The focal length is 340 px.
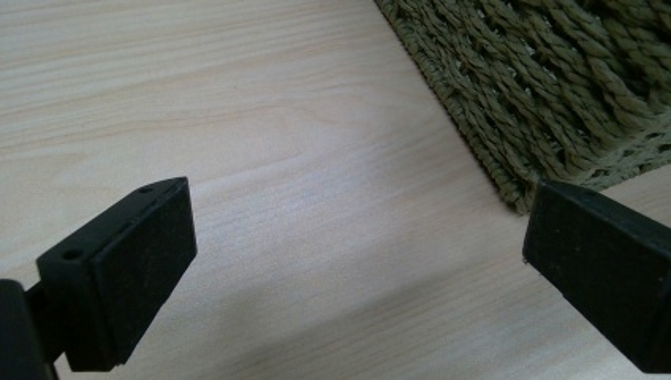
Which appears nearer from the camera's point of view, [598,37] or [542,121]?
[598,37]

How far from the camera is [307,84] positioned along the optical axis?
0.519ft

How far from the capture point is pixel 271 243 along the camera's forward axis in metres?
0.12

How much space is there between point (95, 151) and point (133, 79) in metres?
0.04

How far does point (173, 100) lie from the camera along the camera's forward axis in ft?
0.49

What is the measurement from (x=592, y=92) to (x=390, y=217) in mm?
73

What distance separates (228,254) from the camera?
120 millimetres

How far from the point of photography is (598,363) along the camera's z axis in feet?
0.37

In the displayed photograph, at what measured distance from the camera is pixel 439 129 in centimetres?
15.2

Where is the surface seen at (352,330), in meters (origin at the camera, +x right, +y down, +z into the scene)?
(0.005, 0.046, 0.112)

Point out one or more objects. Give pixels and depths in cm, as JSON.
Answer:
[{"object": "table", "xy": [239, 119], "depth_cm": 14.7}]

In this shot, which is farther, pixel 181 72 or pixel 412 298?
pixel 181 72

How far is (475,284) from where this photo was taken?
0.399 feet

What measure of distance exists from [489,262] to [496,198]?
0.089ft

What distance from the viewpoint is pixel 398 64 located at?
169 millimetres

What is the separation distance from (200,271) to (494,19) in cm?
13.6

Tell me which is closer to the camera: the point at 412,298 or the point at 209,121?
the point at 412,298

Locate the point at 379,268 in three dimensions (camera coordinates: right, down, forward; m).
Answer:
(0.015, 0.028, 0.122)
